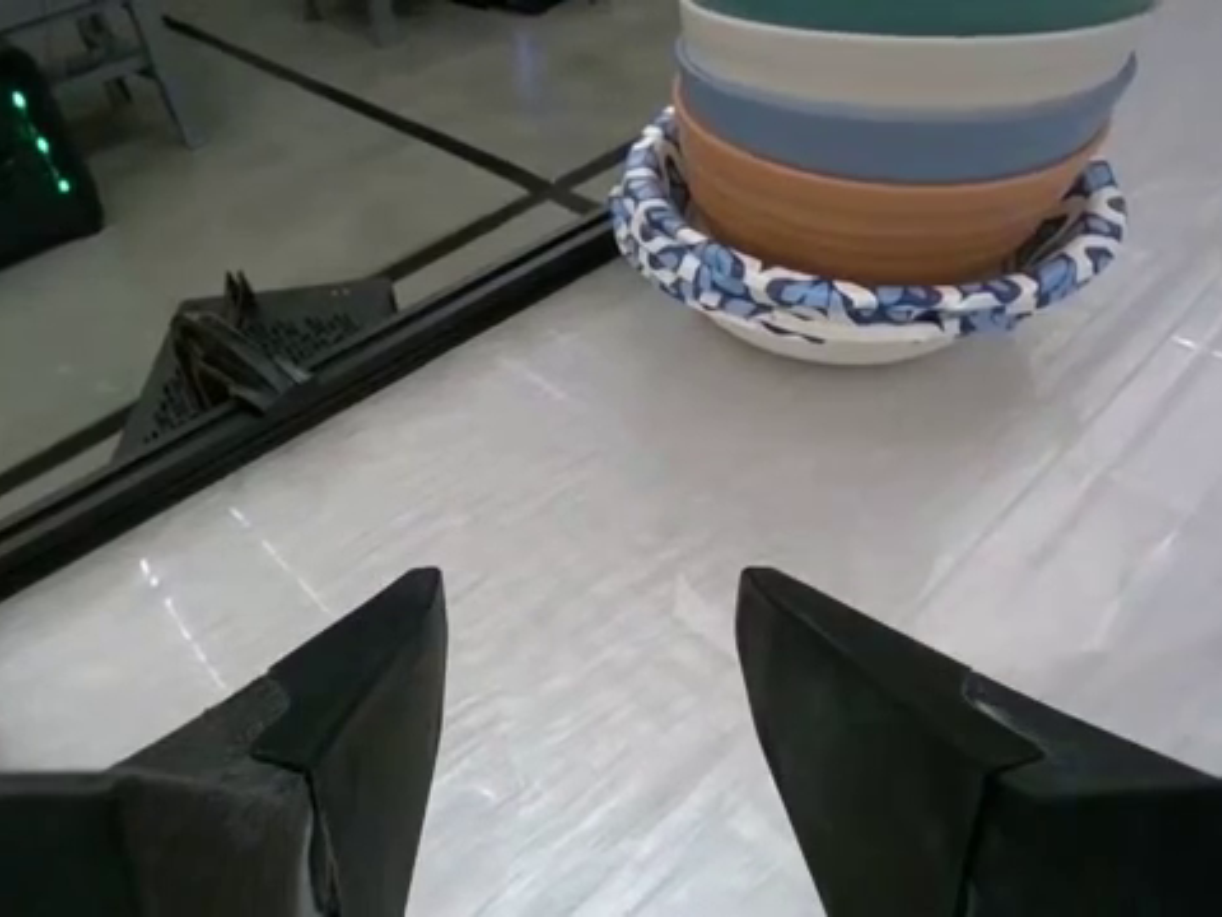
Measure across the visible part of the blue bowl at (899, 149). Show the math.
Real size ~ 12.7 cm
Edge pixels: (688, 108), (1103, 122)
Size in the image = sqrt((1103 - 688)**2 + (122 - 108)**2) = 415 px
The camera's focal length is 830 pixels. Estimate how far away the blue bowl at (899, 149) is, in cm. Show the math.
Depth = focal length * real size / size in the image = 830 * 12.7 / 415 = 25.4 cm
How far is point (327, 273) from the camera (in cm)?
166.9
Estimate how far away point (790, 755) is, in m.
0.09
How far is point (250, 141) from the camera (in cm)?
223.7
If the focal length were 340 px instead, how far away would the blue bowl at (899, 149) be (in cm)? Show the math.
Depth = focal length * real size / size in the image = 340 * 12.7 / 415 = 10.4 cm
